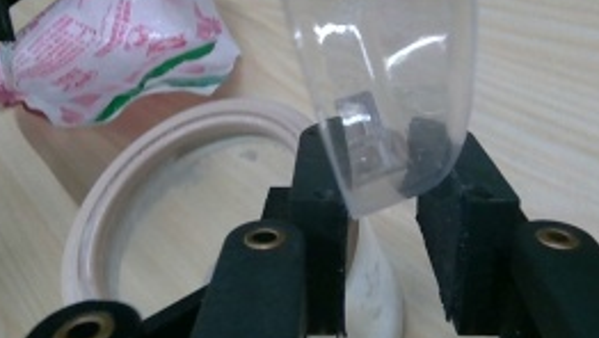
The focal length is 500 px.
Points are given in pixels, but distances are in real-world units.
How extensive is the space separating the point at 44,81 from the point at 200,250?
142mm

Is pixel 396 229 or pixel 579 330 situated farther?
pixel 396 229

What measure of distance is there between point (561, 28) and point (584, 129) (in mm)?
65

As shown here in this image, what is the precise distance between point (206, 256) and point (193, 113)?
0.332ft

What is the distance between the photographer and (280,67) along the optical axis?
11.64 inches

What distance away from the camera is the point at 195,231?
0.250 m

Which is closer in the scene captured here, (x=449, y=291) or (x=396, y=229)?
(x=449, y=291)

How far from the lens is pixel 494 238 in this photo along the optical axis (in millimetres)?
75

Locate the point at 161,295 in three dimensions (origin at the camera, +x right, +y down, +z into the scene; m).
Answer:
(-0.062, 0.057, 0.236)

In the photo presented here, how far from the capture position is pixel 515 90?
230 mm

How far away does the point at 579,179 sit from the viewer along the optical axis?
197 millimetres

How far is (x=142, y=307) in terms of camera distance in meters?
0.236

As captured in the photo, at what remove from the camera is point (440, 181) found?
8.7cm

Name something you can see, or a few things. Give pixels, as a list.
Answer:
- lid [369,17]

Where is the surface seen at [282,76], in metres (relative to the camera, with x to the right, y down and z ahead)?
(-0.010, -0.055, 0.291)

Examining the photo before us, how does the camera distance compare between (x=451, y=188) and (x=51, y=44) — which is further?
(x=51, y=44)

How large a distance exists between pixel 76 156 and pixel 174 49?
93 mm

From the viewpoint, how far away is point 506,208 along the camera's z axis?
0.074 m
